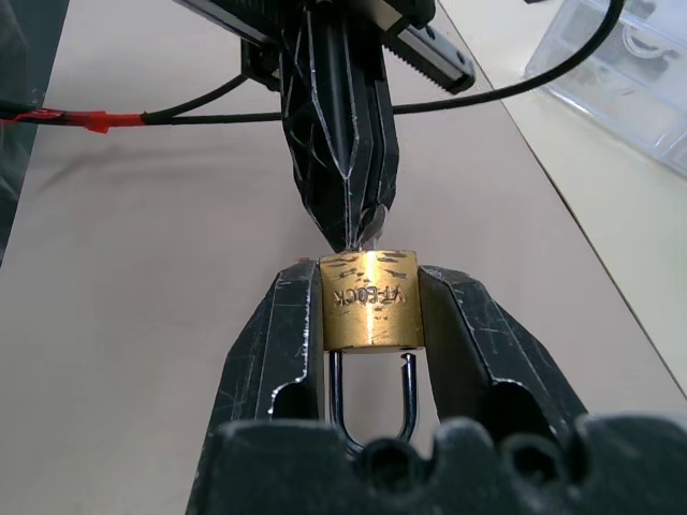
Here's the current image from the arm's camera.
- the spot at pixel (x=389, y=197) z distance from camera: 0.125 m.
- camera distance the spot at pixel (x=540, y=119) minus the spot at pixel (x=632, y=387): 0.143 m.
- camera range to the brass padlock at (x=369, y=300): 0.099 m.
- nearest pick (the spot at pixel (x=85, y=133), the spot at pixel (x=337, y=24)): The spot at pixel (x=337, y=24).
